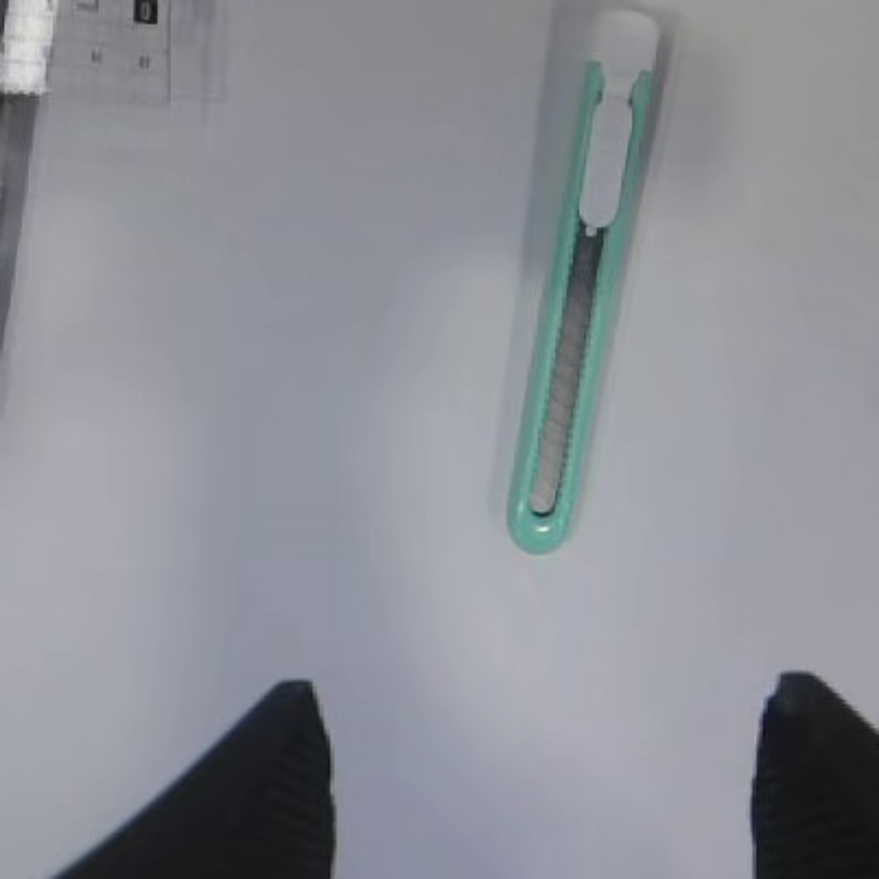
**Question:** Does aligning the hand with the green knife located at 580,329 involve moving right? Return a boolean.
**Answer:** true

